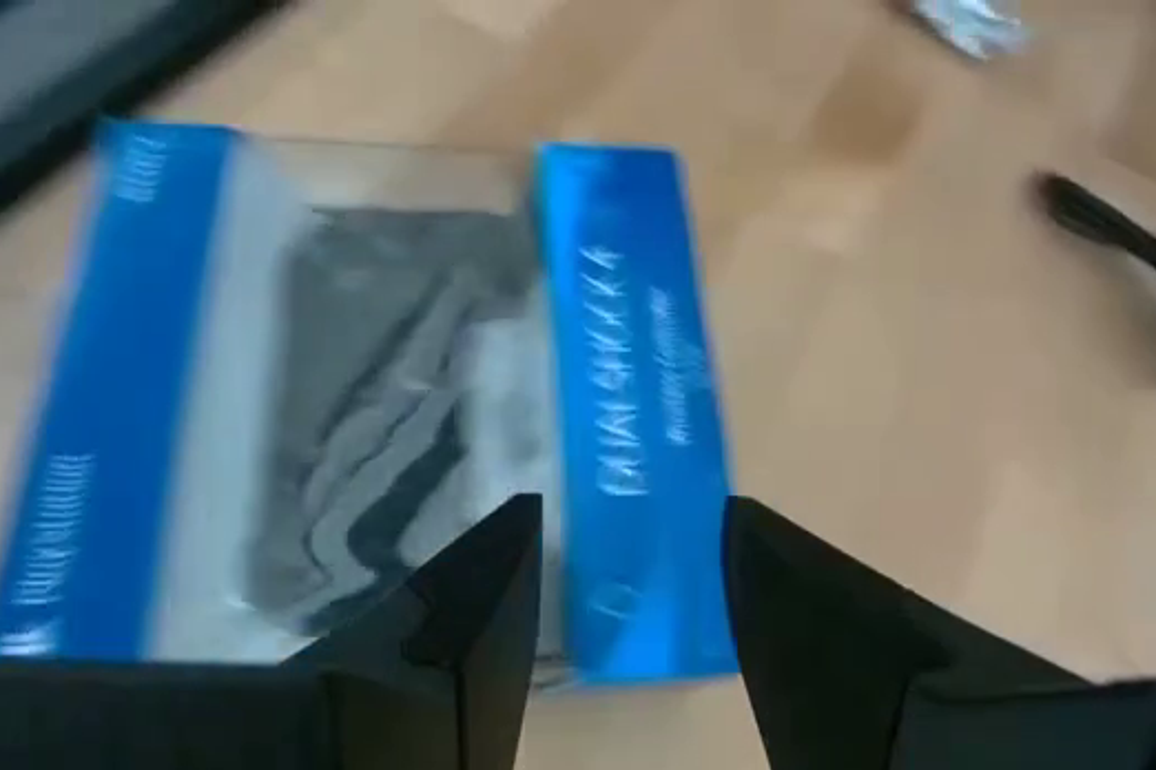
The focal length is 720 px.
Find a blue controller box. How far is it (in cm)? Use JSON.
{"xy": [379, 344], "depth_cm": 22.1}
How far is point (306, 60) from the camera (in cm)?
33.4
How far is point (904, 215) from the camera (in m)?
0.343
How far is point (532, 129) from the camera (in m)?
0.334
